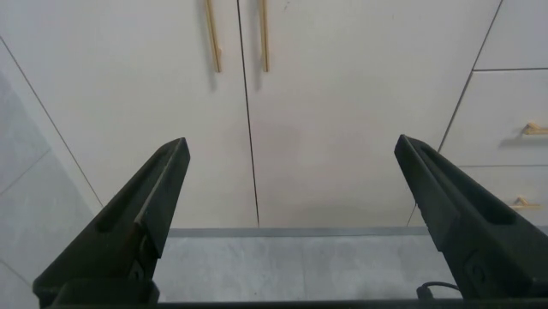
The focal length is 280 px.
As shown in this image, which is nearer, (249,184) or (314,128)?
(314,128)

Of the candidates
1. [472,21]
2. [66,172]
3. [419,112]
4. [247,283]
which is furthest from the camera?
[247,283]

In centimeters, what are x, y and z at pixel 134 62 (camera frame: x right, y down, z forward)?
(-24.1, -16.6, 47.8)

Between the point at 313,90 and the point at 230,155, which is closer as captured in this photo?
the point at 313,90

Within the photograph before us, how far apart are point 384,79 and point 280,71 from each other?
0.625ft

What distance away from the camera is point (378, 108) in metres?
0.541

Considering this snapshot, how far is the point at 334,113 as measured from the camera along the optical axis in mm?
547

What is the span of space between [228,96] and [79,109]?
293mm

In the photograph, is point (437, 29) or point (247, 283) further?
point (247, 283)

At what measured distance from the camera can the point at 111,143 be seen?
23.00 inches

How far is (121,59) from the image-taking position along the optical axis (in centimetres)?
47.4

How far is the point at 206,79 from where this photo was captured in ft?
1.637

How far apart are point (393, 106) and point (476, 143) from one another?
22.6 cm

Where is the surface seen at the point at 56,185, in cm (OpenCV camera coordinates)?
(-48.4, 6.1, 61.2)

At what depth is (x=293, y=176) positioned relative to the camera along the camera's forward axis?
25.58 inches

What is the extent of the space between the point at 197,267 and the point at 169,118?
0.452 metres

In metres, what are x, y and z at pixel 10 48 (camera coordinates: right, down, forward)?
(-0.444, -0.185, 0.462)

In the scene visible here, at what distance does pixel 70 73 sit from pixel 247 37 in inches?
12.73

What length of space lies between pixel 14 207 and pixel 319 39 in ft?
2.106

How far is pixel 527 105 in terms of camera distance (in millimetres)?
540

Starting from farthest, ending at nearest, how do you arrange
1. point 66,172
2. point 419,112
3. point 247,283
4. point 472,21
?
point 247,283 > point 66,172 > point 419,112 > point 472,21

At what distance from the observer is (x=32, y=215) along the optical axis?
21.83 inches

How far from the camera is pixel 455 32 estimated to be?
1.490ft
